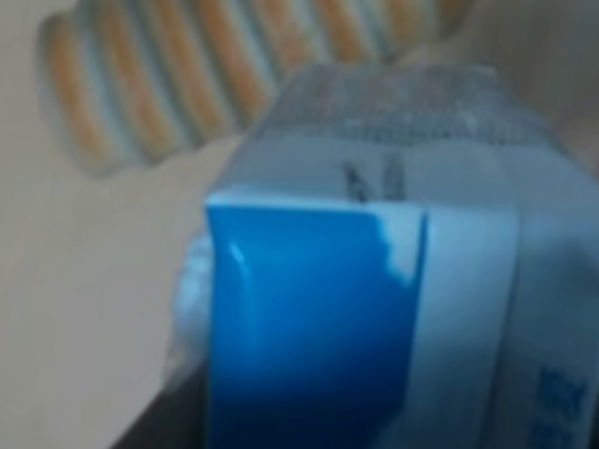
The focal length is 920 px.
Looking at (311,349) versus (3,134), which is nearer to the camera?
(311,349)

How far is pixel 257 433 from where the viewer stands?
8.6 centimetres

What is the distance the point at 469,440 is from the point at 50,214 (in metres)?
0.257

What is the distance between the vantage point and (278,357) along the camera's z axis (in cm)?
8.3

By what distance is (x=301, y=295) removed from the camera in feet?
0.266

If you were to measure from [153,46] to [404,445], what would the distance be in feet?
0.735

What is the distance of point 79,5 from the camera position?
30.8 cm

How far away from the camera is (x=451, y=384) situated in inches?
3.29

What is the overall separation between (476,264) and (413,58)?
0.779 ft

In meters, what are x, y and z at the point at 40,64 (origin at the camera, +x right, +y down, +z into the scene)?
(-0.084, -0.052, 0.302)

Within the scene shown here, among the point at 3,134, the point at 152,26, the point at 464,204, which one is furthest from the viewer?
the point at 3,134

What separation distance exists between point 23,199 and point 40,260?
0.071 ft

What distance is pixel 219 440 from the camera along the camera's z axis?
0.286ft

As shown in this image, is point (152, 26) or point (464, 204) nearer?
point (464, 204)

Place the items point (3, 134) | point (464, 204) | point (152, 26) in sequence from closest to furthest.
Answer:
point (464, 204), point (152, 26), point (3, 134)

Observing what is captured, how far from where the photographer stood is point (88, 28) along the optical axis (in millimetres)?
297

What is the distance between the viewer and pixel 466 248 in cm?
8.0

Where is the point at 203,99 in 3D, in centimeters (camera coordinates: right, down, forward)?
(-3.0, -4.0, 29.1)

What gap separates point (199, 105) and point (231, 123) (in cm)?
1.2

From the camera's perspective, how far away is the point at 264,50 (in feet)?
0.935

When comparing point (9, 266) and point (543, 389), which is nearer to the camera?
point (543, 389)

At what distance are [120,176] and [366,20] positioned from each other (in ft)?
0.332

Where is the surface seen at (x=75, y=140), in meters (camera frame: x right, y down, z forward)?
(-0.073, -0.028, 0.304)
